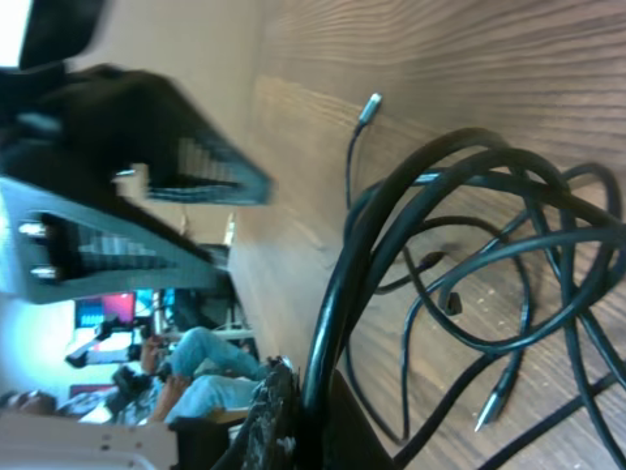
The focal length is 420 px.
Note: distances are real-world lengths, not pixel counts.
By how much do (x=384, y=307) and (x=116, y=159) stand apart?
0.24m

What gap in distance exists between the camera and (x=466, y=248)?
28.0cm

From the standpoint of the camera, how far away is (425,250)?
31.9cm

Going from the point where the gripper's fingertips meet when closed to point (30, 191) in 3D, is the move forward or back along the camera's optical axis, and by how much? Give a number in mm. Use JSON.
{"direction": "forward", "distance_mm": 43}

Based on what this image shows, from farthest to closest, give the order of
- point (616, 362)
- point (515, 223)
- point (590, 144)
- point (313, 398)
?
1. point (515, 223)
2. point (590, 144)
3. point (616, 362)
4. point (313, 398)

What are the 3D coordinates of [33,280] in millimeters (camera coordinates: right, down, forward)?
(-105, 17, 159)

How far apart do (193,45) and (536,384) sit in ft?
2.59

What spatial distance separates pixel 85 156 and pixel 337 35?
387mm

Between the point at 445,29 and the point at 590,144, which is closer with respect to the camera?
the point at 590,144

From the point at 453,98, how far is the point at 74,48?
0.781ft

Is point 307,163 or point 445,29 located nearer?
point 445,29

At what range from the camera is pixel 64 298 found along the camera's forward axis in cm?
16.5

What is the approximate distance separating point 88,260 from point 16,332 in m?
3.12

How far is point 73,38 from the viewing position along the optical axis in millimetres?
161

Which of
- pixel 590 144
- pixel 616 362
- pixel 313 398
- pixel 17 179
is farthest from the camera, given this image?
pixel 590 144

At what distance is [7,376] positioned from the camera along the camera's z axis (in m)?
2.72

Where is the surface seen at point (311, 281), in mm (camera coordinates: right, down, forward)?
(-2, 56, 510)

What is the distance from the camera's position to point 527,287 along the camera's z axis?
0.23 meters

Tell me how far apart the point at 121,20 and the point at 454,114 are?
681 millimetres

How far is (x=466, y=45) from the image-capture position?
0.956 ft

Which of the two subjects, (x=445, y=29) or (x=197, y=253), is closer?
(x=197, y=253)

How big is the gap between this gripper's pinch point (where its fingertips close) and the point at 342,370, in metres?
0.35

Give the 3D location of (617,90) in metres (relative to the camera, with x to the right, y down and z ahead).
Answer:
(0.144, -0.068, 0.196)

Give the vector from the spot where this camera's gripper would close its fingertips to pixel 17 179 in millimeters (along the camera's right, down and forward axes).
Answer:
(-95, -52, 40)

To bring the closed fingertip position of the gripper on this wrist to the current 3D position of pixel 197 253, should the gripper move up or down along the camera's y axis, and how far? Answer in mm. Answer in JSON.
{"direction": "up", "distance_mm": 27}

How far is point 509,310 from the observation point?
0.24m

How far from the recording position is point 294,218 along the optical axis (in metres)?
0.58
